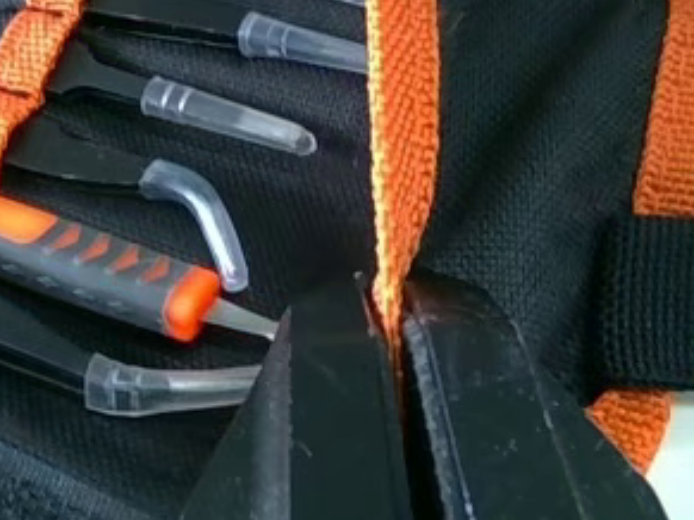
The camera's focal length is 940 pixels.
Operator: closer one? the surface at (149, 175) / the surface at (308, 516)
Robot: the surface at (308, 516)
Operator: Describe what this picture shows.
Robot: A black gripper is pinching an orange strap on a black fabric tool pouch that holds several tools, some with clear plastic caps on their tips.
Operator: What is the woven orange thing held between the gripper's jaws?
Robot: It is a fabric strap.
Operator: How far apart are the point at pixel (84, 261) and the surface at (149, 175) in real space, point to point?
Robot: roughly 0.6 inches
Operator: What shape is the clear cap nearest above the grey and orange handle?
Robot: A bent, tapering tube
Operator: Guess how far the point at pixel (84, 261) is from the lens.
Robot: roughly 4.6 inches
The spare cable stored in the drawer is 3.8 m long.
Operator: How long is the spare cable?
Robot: 3.8 m
